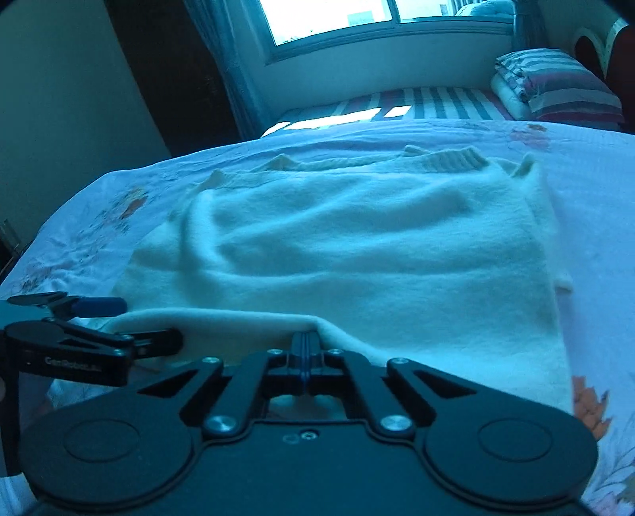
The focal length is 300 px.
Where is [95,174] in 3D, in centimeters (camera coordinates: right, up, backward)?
(-168.4, 75.5, -178.7)

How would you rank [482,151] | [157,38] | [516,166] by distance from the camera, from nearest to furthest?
1. [516,166]
2. [482,151]
3. [157,38]

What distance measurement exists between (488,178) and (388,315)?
0.151 meters

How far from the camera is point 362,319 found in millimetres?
163

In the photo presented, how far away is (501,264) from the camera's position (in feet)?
0.475

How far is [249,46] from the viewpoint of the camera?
5.005ft

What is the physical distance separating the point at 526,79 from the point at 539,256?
122.9cm

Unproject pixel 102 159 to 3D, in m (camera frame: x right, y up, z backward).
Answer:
(-1.662, 0.883, -1.820)

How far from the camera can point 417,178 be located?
237 mm

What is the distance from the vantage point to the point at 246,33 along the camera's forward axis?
4.763ft

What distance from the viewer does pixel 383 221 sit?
20.7 centimetres

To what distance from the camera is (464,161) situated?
0.797 feet

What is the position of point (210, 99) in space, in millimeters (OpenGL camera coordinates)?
(-754, 1290, -1884)

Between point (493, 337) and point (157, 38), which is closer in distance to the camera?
point (493, 337)

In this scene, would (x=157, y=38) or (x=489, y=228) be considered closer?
(x=489, y=228)

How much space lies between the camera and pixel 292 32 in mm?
1538

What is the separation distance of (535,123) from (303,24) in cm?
190.2

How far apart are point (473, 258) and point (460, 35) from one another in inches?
72.48

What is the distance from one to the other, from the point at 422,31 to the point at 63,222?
6.265 feet

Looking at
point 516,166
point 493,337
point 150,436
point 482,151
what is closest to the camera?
point 150,436

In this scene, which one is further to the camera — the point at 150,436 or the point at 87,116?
the point at 87,116

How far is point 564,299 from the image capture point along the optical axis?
5.20 inches

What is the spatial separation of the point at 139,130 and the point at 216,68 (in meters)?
0.935
